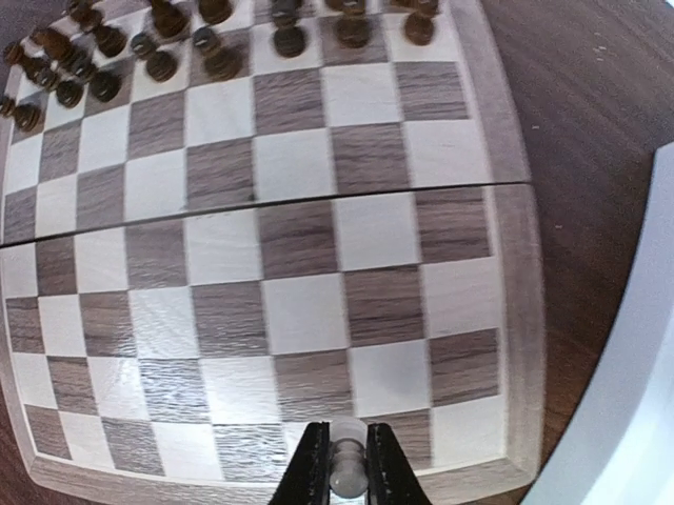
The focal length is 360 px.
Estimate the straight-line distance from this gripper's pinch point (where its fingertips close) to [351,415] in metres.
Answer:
0.042

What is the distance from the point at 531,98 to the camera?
0.167m

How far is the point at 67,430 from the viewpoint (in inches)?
5.12

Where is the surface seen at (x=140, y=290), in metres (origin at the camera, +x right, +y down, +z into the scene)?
(-0.085, 0.017, 0.134)

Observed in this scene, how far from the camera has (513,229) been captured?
13.6 centimetres

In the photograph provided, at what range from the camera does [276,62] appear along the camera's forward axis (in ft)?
0.461

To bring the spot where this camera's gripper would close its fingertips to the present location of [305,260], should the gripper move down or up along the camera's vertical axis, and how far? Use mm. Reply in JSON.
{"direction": "up", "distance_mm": 50}

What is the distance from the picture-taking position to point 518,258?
13.6cm

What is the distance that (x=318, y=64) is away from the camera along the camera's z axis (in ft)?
0.460

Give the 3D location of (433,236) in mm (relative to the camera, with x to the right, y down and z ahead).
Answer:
(35, -5, 136)

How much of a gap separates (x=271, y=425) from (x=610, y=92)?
0.267 meters

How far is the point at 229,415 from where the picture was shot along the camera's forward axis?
0.132 metres

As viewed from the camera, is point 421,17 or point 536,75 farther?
point 536,75

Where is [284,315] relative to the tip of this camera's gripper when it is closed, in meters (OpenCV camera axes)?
(-0.024, -0.030, 0.042)

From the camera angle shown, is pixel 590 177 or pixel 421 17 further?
pixel 590 177

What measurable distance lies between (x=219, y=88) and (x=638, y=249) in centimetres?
23.8

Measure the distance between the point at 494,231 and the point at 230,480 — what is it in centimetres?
15.6

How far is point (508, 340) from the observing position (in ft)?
0.440

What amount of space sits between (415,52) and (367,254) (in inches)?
3.67

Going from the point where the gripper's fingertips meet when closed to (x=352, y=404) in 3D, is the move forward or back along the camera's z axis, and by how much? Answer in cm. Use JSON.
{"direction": "forward", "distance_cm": 4.1}

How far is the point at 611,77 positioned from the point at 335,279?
0.221 metres

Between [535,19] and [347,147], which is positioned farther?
[535,19]

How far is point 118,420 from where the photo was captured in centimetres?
13.1

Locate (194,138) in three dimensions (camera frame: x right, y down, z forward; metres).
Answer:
(-0.063, -0.047, 0.138)

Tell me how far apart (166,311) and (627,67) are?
311mm
